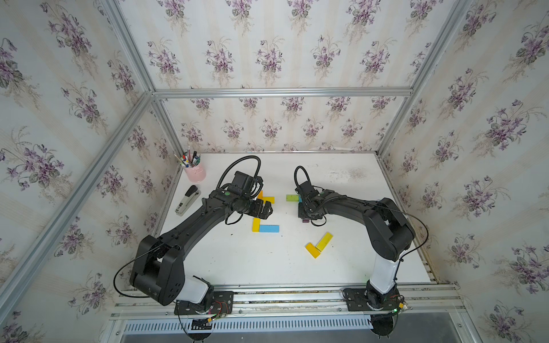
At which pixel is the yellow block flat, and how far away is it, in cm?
(256, 221), 95.8 cm
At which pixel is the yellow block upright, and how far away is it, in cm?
(272, 199), 103.9 cm
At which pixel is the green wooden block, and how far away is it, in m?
(289, 197), 1.022 m
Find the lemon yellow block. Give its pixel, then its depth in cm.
(323, 243), 88.3 cm
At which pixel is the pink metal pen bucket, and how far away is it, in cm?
(197, 173), 104.8 cm
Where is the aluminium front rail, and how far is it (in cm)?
(428, 301), 75.8 cm
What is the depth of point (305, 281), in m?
0.798
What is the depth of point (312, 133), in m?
1.209
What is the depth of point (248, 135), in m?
1.190
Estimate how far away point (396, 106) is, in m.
1.052
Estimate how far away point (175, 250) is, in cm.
42.7
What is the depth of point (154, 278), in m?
0.426
